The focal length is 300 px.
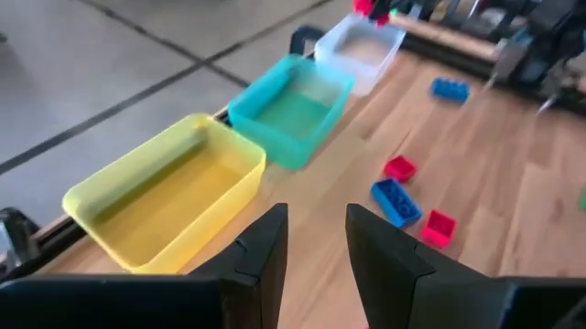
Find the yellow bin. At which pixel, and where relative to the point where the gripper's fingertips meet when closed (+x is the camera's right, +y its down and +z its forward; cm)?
(165, 197), offset (-17.3, 1.9, 26.2)

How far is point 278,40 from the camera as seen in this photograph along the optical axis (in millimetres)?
2511

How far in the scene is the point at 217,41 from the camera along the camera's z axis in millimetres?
2423

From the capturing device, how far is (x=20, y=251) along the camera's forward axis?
0.285m

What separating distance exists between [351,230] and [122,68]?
2.420 metres

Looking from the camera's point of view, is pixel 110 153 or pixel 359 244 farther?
pixel 110 153

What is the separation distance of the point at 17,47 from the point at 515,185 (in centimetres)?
299.8

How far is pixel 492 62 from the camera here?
2.116 ft

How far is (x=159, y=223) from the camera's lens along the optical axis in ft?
1.140

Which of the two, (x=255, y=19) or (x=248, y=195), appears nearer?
(x=248, y=195)

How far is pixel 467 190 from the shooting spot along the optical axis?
0.421 metres

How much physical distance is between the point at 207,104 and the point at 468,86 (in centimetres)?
158.2

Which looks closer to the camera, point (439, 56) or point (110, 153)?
point (439, 56)

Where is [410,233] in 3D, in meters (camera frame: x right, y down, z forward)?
(0.143, 0.082, 0.367)

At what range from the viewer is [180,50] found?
7.525 feet

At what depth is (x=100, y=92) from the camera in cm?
186.1

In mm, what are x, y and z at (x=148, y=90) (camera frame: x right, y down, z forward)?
(-951, -498, 1918)

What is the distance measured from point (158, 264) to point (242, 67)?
2.120 m
